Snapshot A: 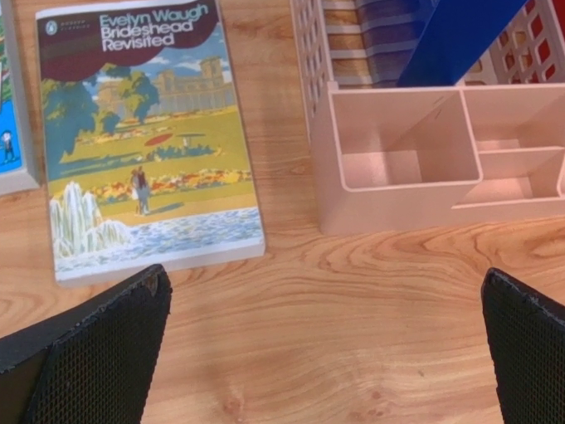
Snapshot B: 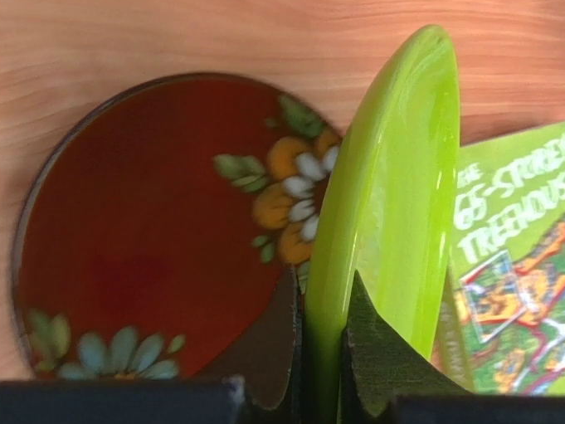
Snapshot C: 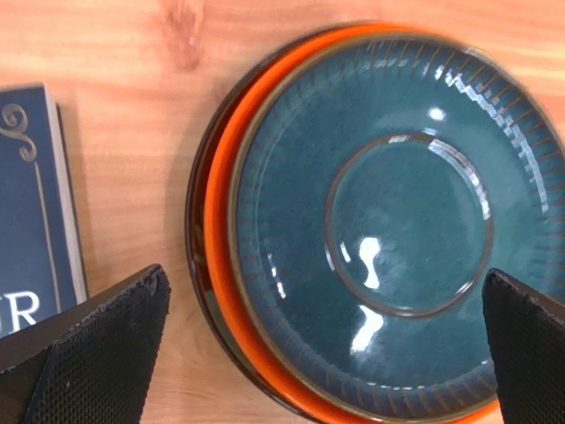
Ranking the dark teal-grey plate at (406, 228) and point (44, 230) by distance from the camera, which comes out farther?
the dark teal-grey plate at (406, 228)
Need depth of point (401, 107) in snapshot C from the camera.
20.2 centimetres
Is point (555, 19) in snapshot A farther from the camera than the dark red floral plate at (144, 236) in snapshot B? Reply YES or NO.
YES
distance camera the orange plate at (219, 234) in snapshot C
17.9 centimetres
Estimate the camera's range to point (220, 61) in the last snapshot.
21.7 centimetres
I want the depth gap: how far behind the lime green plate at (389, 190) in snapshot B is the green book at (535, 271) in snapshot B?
11.9 centimetres
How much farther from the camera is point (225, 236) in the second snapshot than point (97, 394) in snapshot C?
12.2 centimetres
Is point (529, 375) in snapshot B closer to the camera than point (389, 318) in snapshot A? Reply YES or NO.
YES
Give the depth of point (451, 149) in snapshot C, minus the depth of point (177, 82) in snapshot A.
-17.3 centimetres
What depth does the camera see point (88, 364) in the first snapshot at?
10.2 centimetres
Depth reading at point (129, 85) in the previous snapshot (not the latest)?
22.4 centimetres
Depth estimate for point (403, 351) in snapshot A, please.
35.5 centimetres
